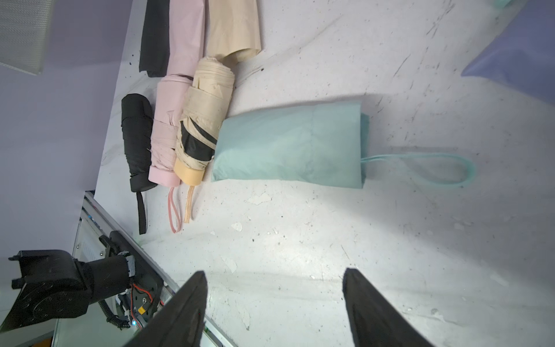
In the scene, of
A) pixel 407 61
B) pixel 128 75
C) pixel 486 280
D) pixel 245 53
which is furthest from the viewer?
pixel 128 75

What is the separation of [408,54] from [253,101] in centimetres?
16.9

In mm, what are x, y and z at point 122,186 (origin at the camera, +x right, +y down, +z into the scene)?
(-338, 32, 433)

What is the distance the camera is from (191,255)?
296 mm

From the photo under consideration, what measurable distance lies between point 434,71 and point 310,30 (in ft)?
0.428

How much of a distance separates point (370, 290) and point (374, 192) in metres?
0.113

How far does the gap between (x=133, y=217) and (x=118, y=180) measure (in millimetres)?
111

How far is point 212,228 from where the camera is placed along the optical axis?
0.275 metres

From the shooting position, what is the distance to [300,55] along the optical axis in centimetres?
22.4

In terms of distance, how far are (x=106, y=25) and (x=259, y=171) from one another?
58.2cm

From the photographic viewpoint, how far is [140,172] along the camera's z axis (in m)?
0.343

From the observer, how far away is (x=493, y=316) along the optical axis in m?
0.131

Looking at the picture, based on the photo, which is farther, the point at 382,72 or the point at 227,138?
the point at 227,138

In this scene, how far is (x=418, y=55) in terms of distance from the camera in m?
0.166

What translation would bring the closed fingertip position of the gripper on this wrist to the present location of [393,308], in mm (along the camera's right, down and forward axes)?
(41, -5, -27)

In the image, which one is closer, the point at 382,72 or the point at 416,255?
the point at 416,255

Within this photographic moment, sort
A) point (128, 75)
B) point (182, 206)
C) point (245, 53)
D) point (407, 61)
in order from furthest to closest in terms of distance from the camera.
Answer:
point (128, 75)
point (182, 206)
point (245, 53)
point (407, 61)

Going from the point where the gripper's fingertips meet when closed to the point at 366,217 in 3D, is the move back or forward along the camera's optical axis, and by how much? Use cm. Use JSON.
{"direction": "forward", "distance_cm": 8.0}

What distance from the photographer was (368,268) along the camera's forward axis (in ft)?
0.565

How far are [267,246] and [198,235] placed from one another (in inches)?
4.82

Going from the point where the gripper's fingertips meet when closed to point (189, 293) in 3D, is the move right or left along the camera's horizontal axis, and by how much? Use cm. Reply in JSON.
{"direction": "left", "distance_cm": 3.5}

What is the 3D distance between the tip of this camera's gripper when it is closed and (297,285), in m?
0.128

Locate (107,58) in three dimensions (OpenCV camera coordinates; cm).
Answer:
(-42.4, -26.8, 49.3)

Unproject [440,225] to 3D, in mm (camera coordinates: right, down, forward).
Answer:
(128, 39, 149)

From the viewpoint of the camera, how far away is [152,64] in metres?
0.363

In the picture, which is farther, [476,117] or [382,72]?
[382,72]

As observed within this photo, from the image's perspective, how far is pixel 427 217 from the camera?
154 mm
